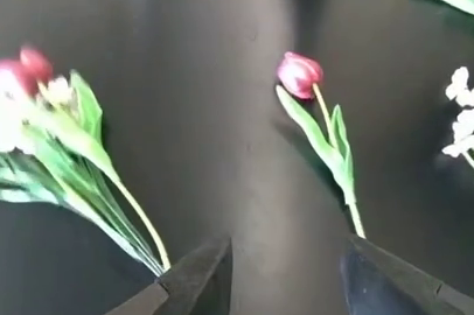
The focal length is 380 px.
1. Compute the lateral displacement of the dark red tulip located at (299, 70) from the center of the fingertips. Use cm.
2.8 cm to the right, approximately.
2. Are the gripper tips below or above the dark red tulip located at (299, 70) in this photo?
The gripper tips appear below the dark red tulip located at (299, 70) in the photo.
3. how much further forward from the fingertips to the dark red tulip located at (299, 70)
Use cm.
Roughly 26.6 cm.
